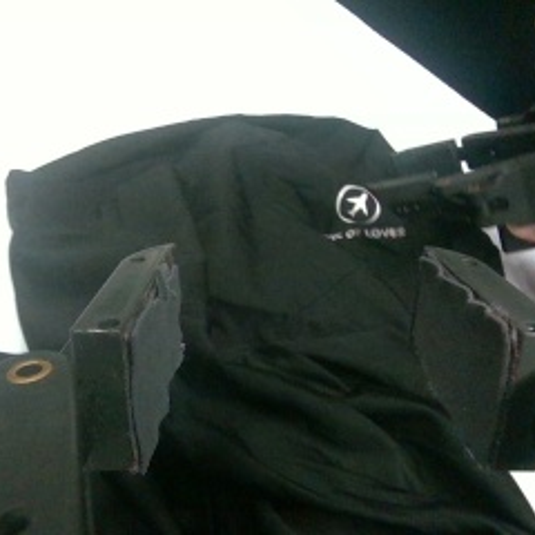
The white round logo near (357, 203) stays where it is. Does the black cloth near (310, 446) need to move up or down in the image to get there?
up
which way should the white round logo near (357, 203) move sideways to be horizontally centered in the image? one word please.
left
